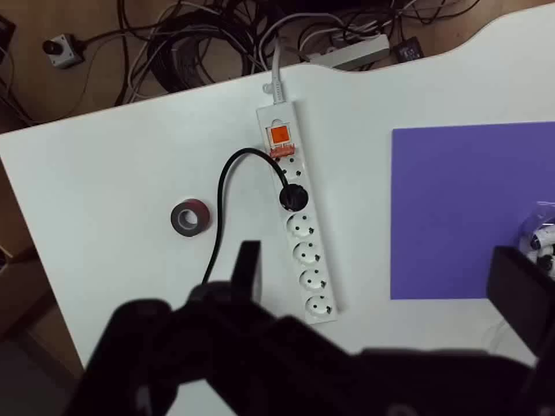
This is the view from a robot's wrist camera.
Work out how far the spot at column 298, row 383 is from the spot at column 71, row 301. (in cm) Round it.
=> 72
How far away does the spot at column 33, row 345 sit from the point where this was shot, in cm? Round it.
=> 154
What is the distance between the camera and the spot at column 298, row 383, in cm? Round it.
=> 8
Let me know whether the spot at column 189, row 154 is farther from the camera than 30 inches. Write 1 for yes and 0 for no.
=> 0
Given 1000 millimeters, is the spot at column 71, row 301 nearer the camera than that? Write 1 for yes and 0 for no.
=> 1
